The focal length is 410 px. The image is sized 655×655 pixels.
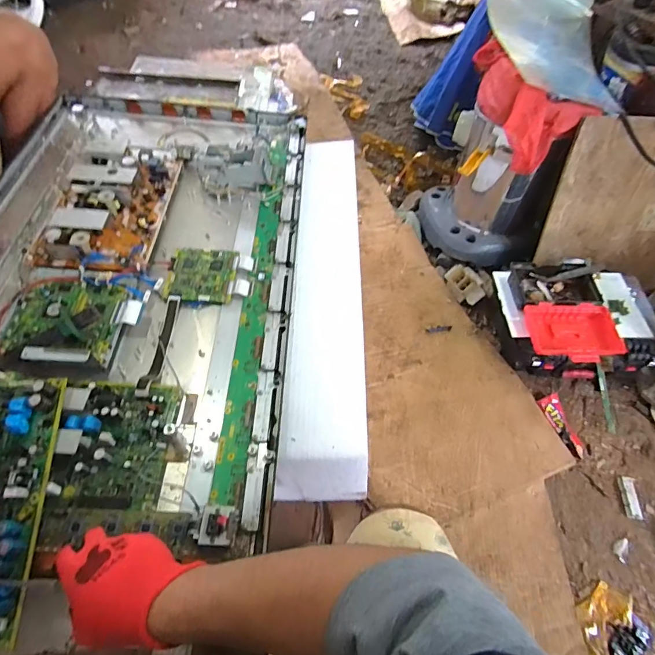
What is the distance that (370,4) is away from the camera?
2.09 metres

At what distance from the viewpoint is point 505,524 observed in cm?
85.9

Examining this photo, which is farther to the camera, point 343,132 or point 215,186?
point 343,132

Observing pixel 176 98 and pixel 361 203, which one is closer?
pixel 176 98

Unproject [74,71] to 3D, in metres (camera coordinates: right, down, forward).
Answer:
(-0.963, -0.976, 1.573)

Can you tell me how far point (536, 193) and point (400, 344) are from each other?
59.7 cm

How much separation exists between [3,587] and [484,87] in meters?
1.34

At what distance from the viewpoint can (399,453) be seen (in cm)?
91.2

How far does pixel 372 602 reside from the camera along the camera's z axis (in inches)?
11.39

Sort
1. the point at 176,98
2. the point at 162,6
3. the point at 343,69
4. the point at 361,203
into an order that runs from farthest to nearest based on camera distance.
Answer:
the point at 162,6 > the point at 343,69 > the point at 361,203 > the point at 176,98

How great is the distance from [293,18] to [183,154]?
1.57 metres

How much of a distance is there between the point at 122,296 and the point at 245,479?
37.2 centimetres

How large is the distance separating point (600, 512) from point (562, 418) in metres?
0.22

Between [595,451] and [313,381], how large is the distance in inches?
30.71

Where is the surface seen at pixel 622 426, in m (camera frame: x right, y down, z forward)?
(0.739, 0.247, 1.035)

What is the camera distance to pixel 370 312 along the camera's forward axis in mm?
1153

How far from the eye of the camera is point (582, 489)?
0.93 m

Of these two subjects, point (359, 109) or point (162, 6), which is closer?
point (359, 109)

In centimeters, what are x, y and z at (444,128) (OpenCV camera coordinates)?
(43.9, -74.7, 154.7)

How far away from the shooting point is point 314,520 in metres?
0.83

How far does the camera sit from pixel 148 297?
0.71m

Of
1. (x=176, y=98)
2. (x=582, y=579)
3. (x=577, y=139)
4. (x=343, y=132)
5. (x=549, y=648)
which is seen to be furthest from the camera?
(x=343, y=132)

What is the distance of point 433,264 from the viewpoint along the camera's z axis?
4.252 ft
